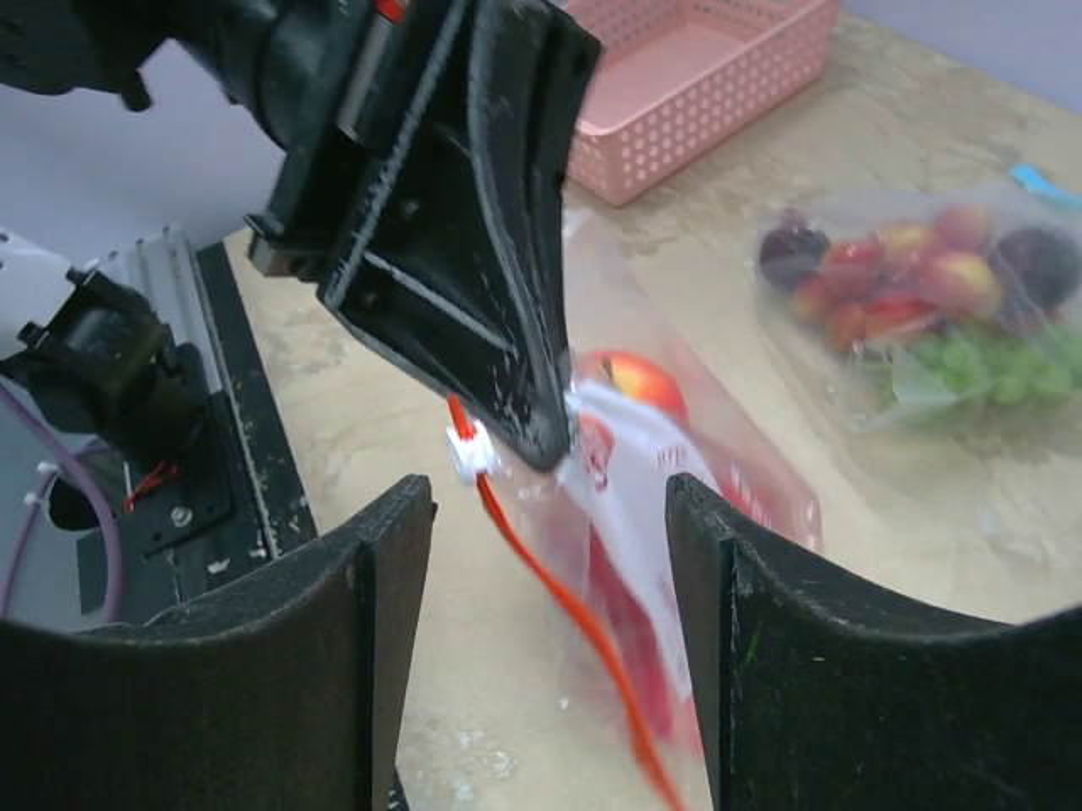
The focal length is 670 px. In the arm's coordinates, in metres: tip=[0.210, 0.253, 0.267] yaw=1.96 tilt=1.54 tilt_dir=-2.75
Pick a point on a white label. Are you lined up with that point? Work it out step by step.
White label: at (633, 446)
Where the gripper would land if lowered straight down: (641, 731)
Offset right in the picture ~ 0.019 m
Offset up in the picture ~ 0.025 m
Picture right, in the arm's axes = (cos(yaw), sin(yaw)) = (cos(1.96), sin(1.96)) = (-0.379, 0.925)
Picture up, in the arm's axes = (-sin(yaw), cos(yaw)) = (-0.925, -0.379)
Move = offset right * picture right + offset up * picture up = 0.019 * (-0.379, 0.925) + 0.025 * (-0.925, -0.379) = (-0.030, 0.008) m
Goal = tip + move = (0.210, 0.253) + (-0.030, 0.008) = (0.180, 0.261) m
Length of the move = sqrt((-0.030)**2 + 0.008**2) = 0.031 m
Lined up (within 0.02 m)? 0.031 >= 0.02, so no
